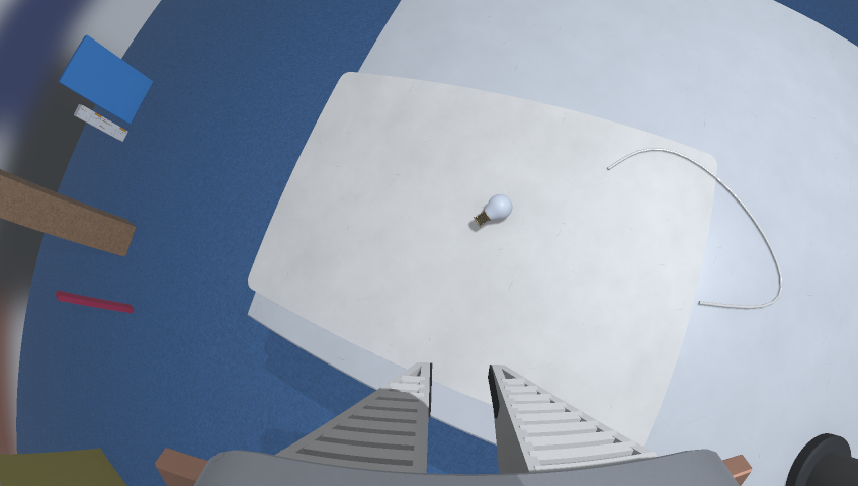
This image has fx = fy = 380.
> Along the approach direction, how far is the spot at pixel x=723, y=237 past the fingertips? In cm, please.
Around 19.5 cm to go.
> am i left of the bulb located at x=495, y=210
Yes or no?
Yes.
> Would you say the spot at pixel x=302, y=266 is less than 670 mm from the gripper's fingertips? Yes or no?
Yes.
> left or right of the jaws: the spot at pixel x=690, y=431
For the spot at pixel x=690, y=431, it's right.
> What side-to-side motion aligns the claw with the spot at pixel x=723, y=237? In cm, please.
27.2 cm to the right to line up with the spot at pixel x=723, y=237.
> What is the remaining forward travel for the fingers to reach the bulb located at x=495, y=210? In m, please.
0.243 m forward.
